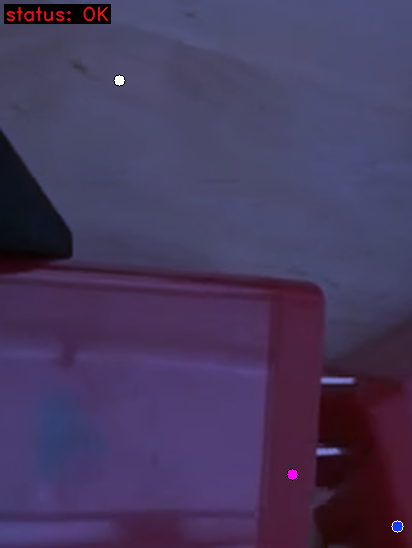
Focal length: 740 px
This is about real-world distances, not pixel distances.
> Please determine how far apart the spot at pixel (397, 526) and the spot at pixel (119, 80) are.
3.7 in
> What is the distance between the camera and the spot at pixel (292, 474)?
4.2 in
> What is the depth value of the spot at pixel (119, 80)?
5.2 in
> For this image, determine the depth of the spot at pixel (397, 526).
5.2 in
